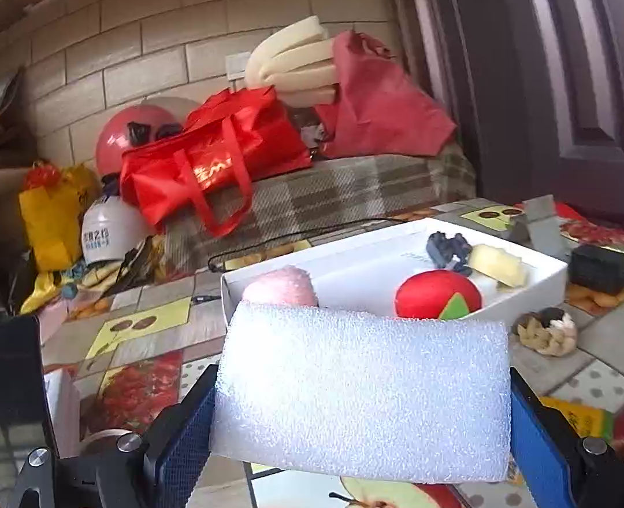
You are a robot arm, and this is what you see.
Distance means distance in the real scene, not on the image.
distance between the spot at column 589, row 357 and the spot at column 369, row 206:
0.594 meters
distance between the spot at column 141, row 278 and the spot at column 291, row 273:
0.597 meters
distance between the spot at column 437, row 292 and the spot at column 219, row 274:
0.412 meters
extra depth of the spot at column 437, row 292 over the spot at column 617, row 418:
0.099 meters
